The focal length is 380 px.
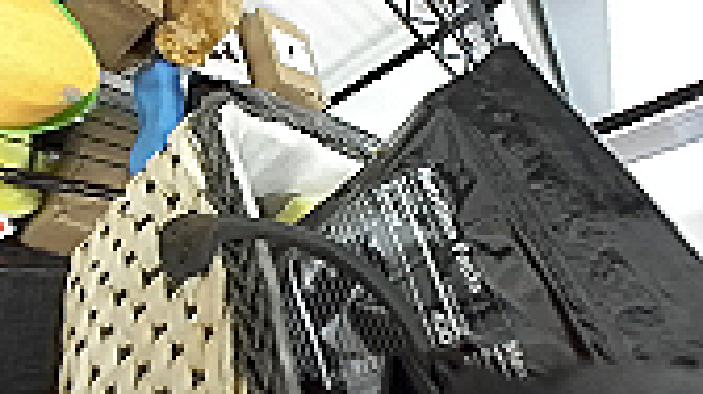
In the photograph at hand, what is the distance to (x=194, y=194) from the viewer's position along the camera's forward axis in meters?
0.19

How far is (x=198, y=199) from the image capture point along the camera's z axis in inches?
7.40

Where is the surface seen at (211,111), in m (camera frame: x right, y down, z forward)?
(-0.076, -0.054, 0.211)

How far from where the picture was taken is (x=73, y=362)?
0.23 meters

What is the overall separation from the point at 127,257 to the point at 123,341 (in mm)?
48

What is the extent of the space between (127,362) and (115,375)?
14mm

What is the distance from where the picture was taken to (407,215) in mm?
195

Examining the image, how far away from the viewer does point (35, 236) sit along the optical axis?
14.70 inches

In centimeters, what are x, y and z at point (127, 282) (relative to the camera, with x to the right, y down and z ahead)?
(-12.6, 4.4, 21.5)

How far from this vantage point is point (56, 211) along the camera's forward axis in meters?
0.38

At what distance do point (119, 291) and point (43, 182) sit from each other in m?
0.23

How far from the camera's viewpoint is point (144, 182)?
0.22 meters

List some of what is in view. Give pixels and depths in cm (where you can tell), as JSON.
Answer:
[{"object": "basket", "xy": [135, 303], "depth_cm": 20.7}, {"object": "black bag", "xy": [546, 232]}]

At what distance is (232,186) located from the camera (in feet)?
0.61
